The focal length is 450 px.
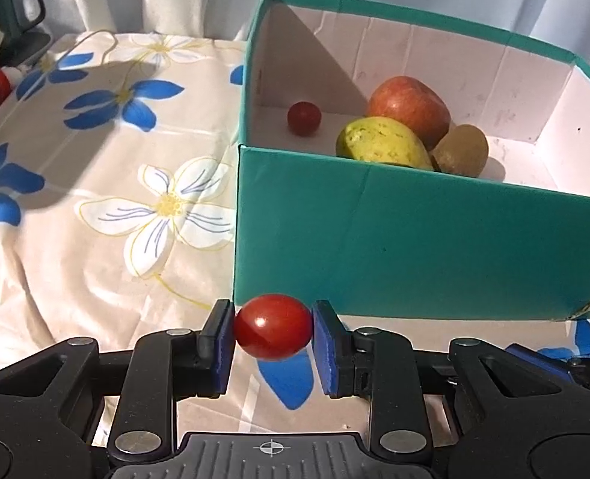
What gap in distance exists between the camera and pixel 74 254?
0.822 feet

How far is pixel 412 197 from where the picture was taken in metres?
0.18

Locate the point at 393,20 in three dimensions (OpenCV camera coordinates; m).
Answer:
(0.078, -0.169, 0.314)

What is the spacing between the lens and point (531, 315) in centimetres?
25.6

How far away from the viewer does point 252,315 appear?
13.9cm

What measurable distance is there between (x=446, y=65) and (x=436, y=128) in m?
0.07

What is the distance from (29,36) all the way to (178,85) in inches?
9.05

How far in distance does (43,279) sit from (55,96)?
0.688ft

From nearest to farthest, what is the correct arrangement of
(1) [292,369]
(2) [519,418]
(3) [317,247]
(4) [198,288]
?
1. (2) [519,418]
2. (3) [317,247]
3. (1) [292,369]
4. (4) [198,288]

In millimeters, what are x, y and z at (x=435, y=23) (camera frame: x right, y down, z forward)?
(114, -168, 315)

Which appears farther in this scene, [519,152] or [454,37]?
[519,152]

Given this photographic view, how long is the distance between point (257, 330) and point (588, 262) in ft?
0.63

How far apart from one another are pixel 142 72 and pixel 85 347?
37.0 cm

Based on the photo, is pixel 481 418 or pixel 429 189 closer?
pixel 481 418

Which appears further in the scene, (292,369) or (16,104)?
(16,104)

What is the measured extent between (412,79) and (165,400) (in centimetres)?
32.3

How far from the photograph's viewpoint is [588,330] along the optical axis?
0.854 feet

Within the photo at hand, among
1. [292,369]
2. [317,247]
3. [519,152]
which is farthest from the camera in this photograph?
[519,152]

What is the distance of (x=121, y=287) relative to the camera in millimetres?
242

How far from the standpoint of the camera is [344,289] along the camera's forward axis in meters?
0.23

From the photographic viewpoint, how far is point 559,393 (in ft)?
0.23

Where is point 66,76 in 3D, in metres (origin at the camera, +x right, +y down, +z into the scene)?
(-0.224, -0.157, 0.380)

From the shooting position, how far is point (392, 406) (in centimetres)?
7.4
